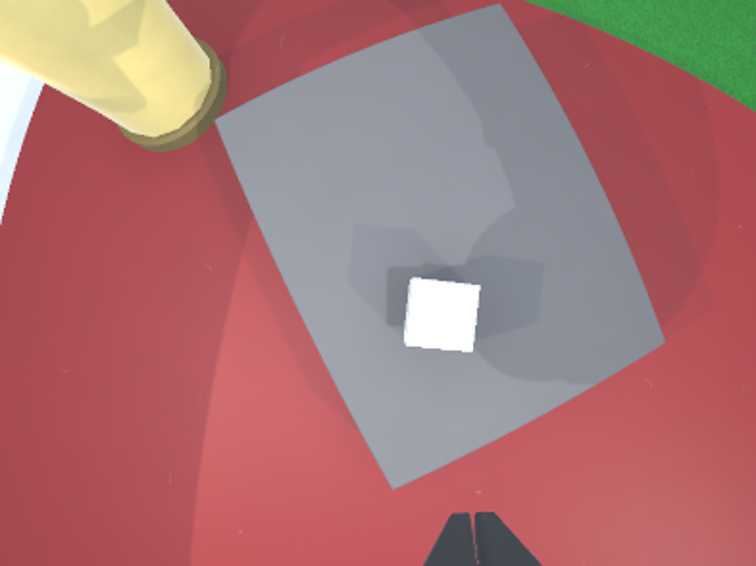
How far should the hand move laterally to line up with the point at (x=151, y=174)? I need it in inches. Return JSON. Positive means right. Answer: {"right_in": -8.3}
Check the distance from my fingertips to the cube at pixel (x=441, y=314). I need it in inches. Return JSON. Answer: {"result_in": 5.4}
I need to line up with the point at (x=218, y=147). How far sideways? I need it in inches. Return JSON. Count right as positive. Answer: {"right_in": -6.2}
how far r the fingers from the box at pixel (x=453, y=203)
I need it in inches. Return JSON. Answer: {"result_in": 7.6}
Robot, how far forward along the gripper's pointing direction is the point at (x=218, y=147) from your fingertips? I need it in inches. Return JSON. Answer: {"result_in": 9.3}
